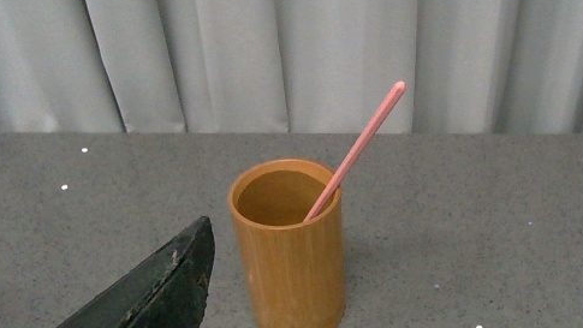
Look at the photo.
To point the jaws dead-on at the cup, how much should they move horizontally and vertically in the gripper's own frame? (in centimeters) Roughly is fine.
left 6, down 18
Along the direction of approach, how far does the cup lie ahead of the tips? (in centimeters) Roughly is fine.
16
